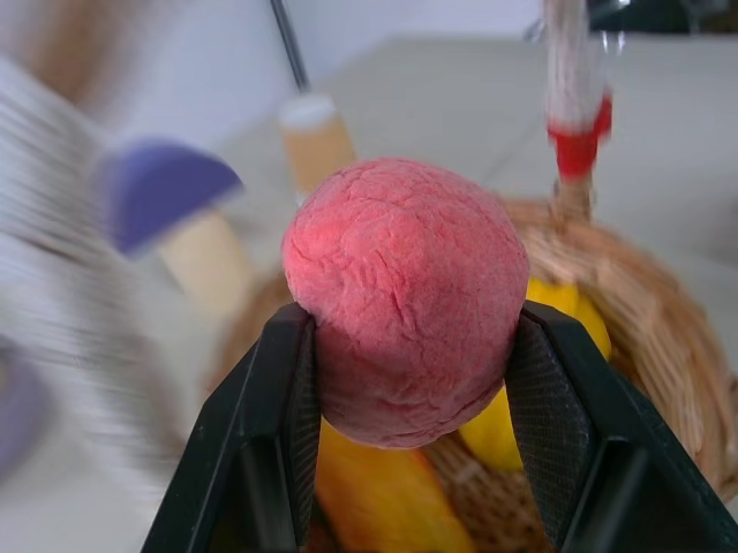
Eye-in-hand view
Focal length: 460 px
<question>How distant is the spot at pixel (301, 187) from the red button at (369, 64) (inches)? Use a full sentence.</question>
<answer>I don't see the red button anywhere in the frame.</answer>
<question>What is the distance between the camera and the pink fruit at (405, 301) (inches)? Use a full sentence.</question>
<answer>From the lens, the pink fruit at (405, 301) is about 3.1 inches away.</answer>
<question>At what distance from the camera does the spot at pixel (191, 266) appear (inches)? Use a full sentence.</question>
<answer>The depth of the spot at pixel (191, 266) is 13.8 inches.</answer>
